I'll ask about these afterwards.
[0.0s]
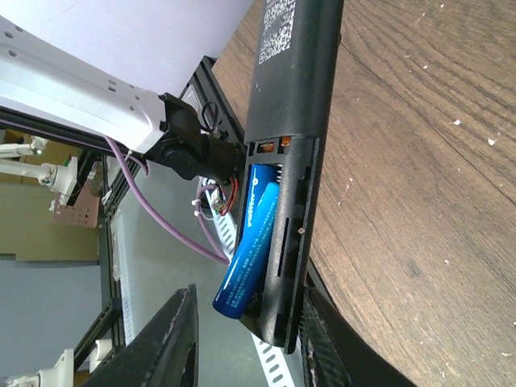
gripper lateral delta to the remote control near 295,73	1.0 centimeters to the right
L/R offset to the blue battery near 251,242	0.3 centimeters to the left
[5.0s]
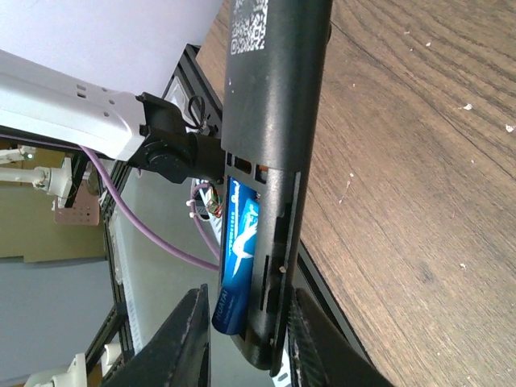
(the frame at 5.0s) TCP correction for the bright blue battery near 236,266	0.7 centimeters to the left; 1.4 centimeters up
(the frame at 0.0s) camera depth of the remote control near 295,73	9.2 centimeters
